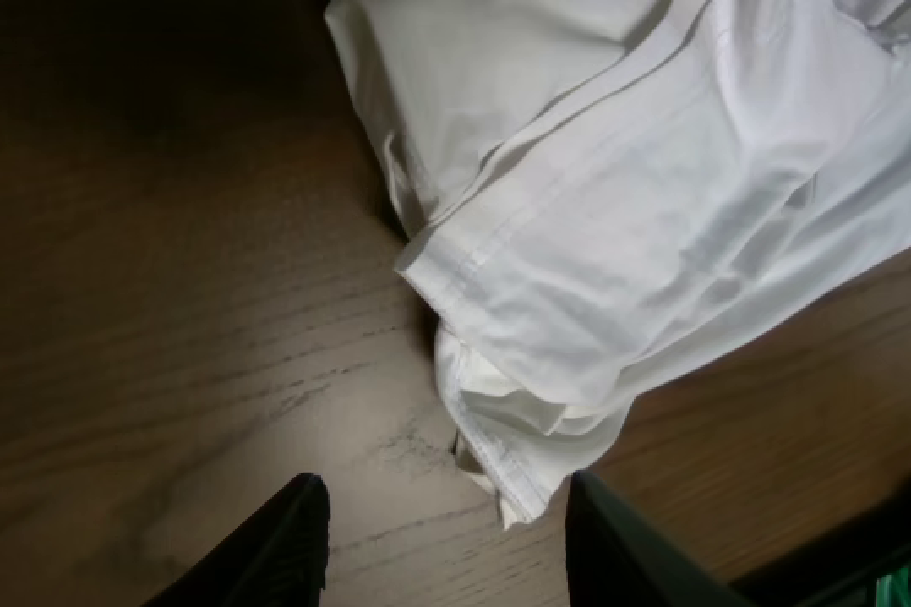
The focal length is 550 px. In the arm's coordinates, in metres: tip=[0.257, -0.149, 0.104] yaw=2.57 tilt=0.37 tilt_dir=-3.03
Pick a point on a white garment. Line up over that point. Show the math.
White garment: at (665, 161)
Where the gripper would land: (343, 330)
Error right in the picture ≈ 0.110 m
Error up in the picture ≈ 0.061 m
Picture right, in the arm's axes = (cos(yaw), sin(yaw)) = (cos(2.57), sin(2.57)) = (-0.841, 0.541)
Picture up, in the arm's axes = (-sin(yaw), cos(yaw)) = (-0.541, -0.841)
Move = error right · picture right + error up · picture up = 0.110 · (-0.841, 0.541) + 0.061 · (-0.541, -0.841) = (-0.126, 0.008) m
Target = tip + move = (0.257, -0.149) + (-0.126, 0.008) = (0.131, -0.141) m
Length of the move = √((-0.126)² + 0.008²) = 0.126 m
Lined up before moving (within 0.02 m)? 0.126 ≥ 0.02, so no
